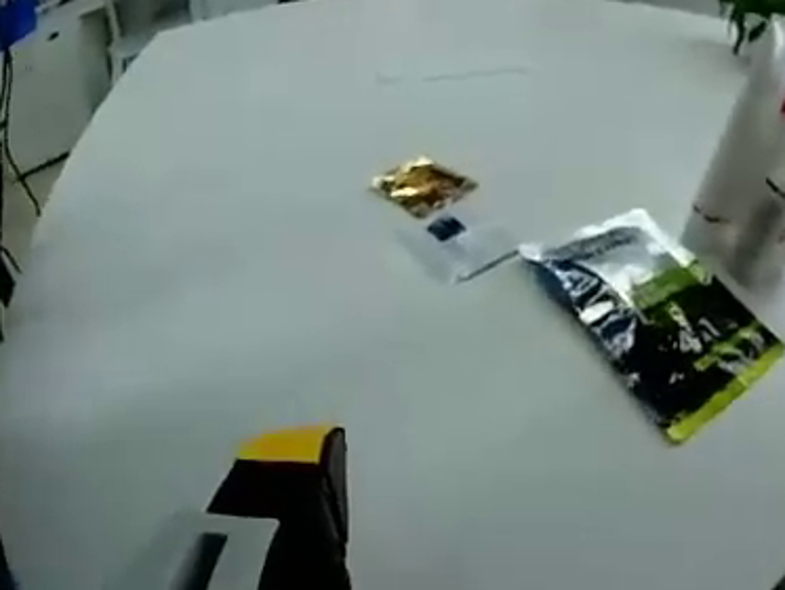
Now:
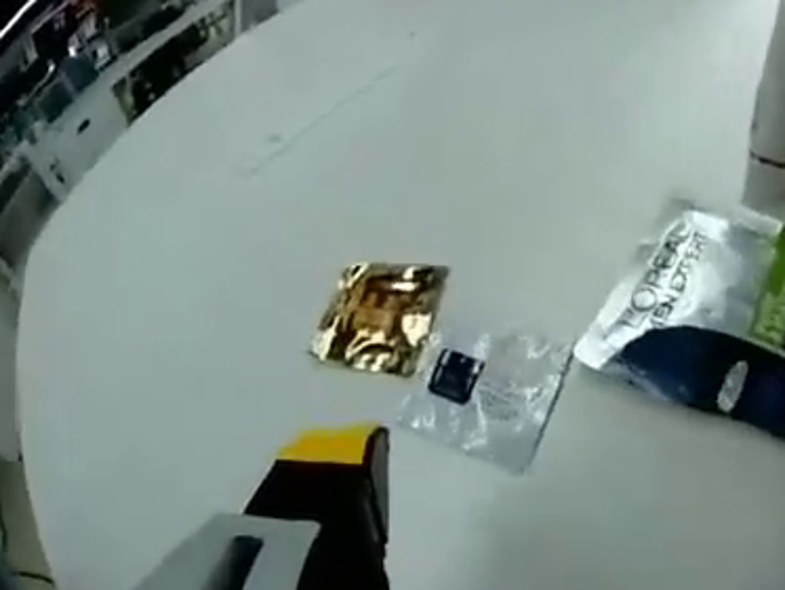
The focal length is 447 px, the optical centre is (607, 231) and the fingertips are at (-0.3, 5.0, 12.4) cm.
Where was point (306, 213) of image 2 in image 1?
[408, 120]
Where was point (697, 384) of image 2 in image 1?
[576, 297]
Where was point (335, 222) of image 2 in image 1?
[425, 133]
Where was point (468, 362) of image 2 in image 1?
[459, 226]
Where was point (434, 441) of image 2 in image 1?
[408, 248]
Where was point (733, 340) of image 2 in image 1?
[613, 290]
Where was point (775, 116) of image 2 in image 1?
[710, 181]
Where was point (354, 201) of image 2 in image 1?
[443, 128]
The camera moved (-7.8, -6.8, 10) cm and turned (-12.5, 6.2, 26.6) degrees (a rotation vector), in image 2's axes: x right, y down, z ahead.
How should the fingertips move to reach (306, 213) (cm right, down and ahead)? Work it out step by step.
Match in image 1: (408, 120)
Lens distortion: large, but it mostly cancels out here
With the camera's turn undone = (408, 120) rotated by (12.5, -6.2, -26.6) degrees = (277, 132)
Parallax in y = 132 − 213 = -81 px
Pixels from centre = 132 − 231 = -99 px
Depth = (focal length × move down − pixels from centre × move ahead) / parallax = (447 × (-6.8) − (-99) × 10) / (-81) = (-3039.6 − (-990)) / (-81) = -2049.6 / (-81) = 25.3 cm
Right of the camera ≈ -20.4 cm
Down from the camera ≈ -1.2 cm
From the fingertips = (right, down, depth) − fingertips = (-20.4, -1.2, 25.3) − (-0.3, 5.0, 12.4) = (-20.1, -6.2, 12.9) cm
If I closed now, would that point be between the fingertips? no
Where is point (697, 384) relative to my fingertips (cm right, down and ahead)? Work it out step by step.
Match in image 1: (576, 297)
Lens distortion: small
With the camera's turn undone = (576, 297) rotated by (12.5, -6.2, -26.6) degrees = (540, 220)
Parallax in y = 220 − 384 = -164 px
Pixels from centre = 220 − 231 = -11 px
Depth = (focal length × move down − pixels from centre × move ahead) / parallax = (447 × (-6.8) − (-11) × 10) / (-164) = (-3039.6 − (-110)) / (-164) = -2929.6 / (-164) = 17.9 cm
Right of the camera ≈ 3.8 cm
Down from the camera ≈ 6.5 cm
From the fingertips = (right, down, depth) − fingertips = (3.8, 6.5, 17.9) − (-0.3, 5.0, 12.4) = (4.1, 1.5, 5.5) cm
If I closed now, would that point be between the fingertips? no
